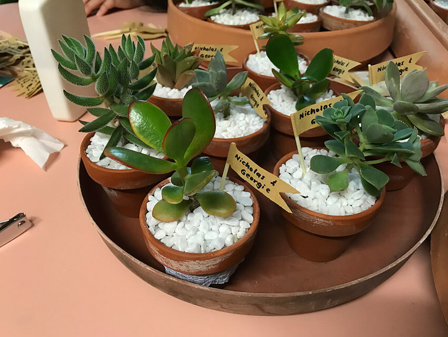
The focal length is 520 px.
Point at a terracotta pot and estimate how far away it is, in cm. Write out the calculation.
Pixel: (202, 258)
Endpoints: (148, 247), (253, 241)
Apparent size = √((253 - 148)² + (247 - 241)²) = 105 px
Real size ≈ 6.1 cm
Distance from the camera = focal length × real size / apparent size = 520 × 6.1 / 105 = 30.2 cm
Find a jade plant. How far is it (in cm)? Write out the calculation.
Pixel: (179, 155)
Endpoints: (150, 103), (207, 213)
Apparent size = √((207 - 150)² + (213 - 103)²) = 124 px
Real size ≈ 6.7 cm
Distance from the camera = focal length × real size / apparent size = 520 × 6.7 / 124 = 28.1 cm
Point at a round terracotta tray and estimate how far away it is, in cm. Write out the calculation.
Pixel: (278, 260)
Endpoints: (120, 260), (428, 234)
Apparent size = √((428 - 120)² + (260 - 234)²) = 309 px
Real size ≈ 21.5 cm
Distance from the camera = focal length × real size / apparent size = 520 × 21.5 / 309 = 36.2 cm
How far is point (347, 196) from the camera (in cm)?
33.4
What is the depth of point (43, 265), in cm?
35.1
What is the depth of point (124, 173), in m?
0.34
